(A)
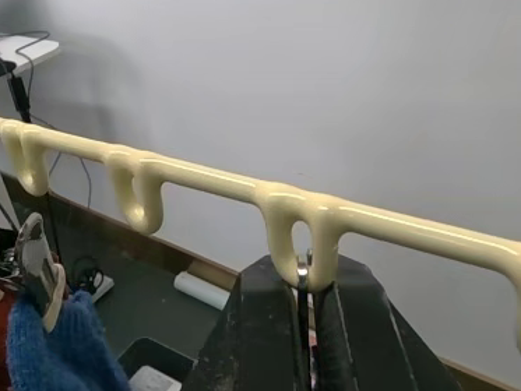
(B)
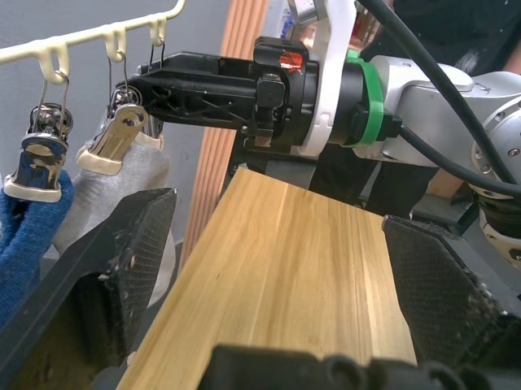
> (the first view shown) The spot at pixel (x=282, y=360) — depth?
about 6.7 centimeters
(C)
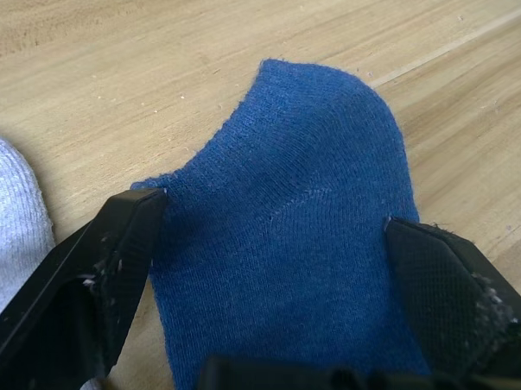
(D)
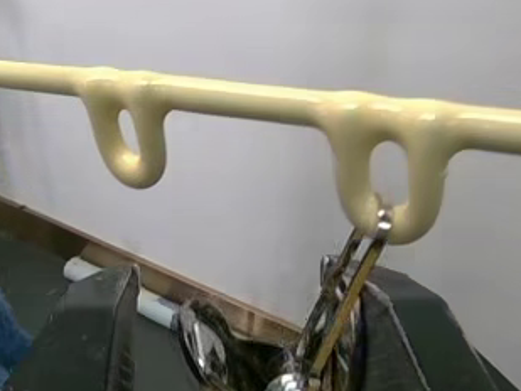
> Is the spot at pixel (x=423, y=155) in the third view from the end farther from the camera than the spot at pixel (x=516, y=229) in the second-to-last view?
yes
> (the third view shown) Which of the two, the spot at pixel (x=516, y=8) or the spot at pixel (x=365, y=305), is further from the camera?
the spot at pixel (x=516, y=8)
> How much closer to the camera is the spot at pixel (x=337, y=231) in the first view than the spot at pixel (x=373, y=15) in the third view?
7.7 centimeters
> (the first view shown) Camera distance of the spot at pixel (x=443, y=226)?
about 8.1 centimeters
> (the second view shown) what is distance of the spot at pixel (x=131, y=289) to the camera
about 6.8 centimeters
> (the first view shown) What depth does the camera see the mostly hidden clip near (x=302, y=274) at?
about 8.7 centimeters
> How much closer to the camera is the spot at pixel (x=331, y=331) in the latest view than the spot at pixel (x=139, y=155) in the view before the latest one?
3.3 centimeters
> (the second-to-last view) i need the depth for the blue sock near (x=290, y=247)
about 10.3 centimeters
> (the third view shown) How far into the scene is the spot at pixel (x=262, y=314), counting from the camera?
about 9.7 centimeters
